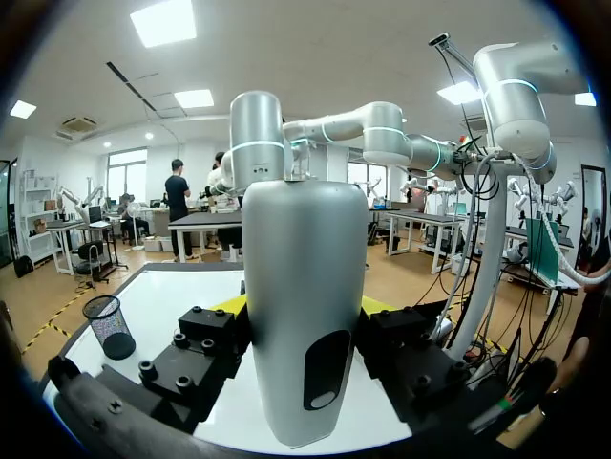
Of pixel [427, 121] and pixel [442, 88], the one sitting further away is pixel [427, 121].
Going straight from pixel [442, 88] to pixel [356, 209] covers 3.28 m.
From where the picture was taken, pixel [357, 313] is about 0.08 m away.
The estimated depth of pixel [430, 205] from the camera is 5.19 m.
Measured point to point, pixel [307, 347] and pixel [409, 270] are 3.00 m apart.
